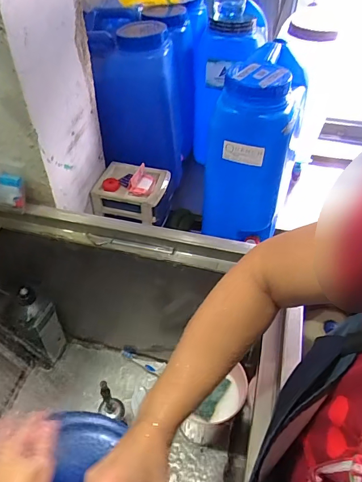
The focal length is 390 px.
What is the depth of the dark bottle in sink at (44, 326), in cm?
86.8
